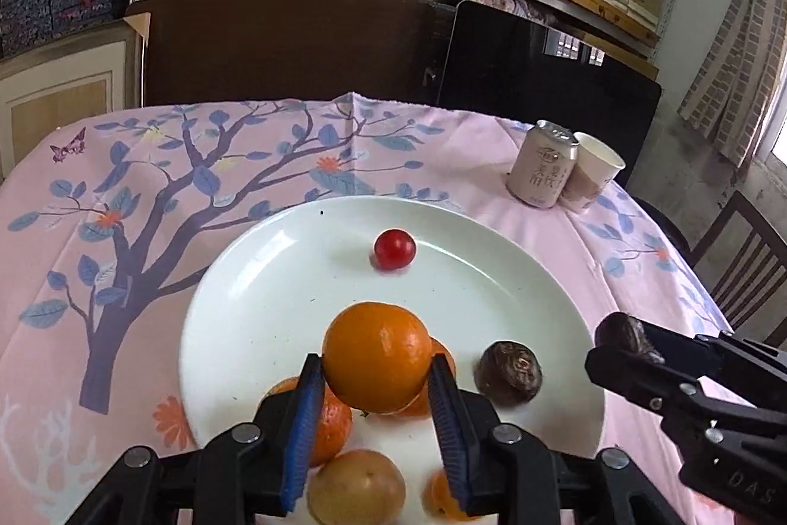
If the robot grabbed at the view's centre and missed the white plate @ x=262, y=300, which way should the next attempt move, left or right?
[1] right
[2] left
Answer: 2
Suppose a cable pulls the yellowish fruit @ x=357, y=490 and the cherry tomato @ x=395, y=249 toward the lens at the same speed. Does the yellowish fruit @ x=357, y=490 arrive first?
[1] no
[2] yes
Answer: 2
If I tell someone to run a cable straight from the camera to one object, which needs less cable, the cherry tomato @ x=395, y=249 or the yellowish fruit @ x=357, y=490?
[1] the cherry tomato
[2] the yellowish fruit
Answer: 2
